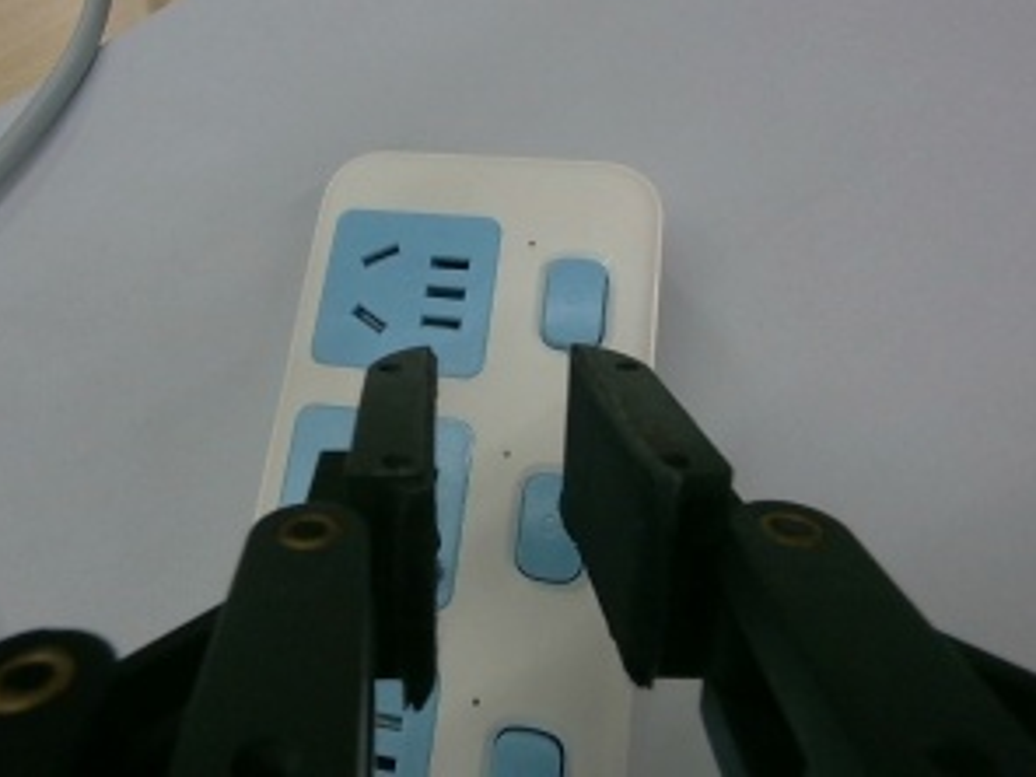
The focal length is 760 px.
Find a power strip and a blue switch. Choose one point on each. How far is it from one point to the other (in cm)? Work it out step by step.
Power strip: at (484, 257), depth: about 14.9 cm
Blue switch: at (579, 281), depth: about 14.3 cm
Gap in the image plane: about 1.8 cm
Depth gap = 14.9 - 14.3 = 0.6 cm
Total distance = sqrt(gap in the image plane^2 + depth gap^2) = sqrt(1.8^2 + 0.6^2) = 1.9 cm
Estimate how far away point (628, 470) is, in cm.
7.9
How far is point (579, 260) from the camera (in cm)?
14.5
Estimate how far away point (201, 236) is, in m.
0.196
